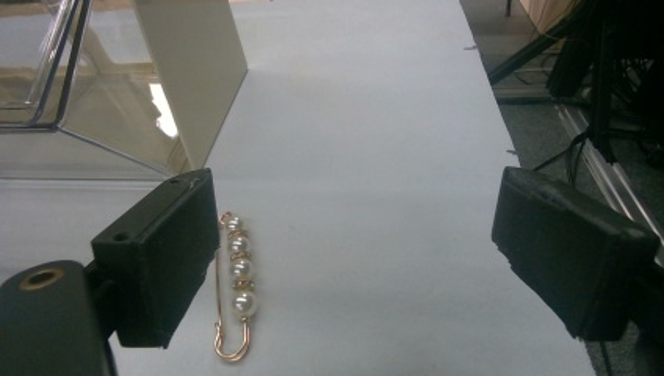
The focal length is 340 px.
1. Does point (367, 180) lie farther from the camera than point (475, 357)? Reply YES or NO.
YES
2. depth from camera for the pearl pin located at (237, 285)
roughly 15.9 cm
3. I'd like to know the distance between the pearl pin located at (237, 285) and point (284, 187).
roughly 6.4 cm
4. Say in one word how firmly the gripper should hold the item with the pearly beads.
Gently
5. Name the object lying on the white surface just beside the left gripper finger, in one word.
Pin
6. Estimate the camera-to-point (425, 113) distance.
roughly 23.4 cm
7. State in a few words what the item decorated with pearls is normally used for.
Fastening or decorating clothing
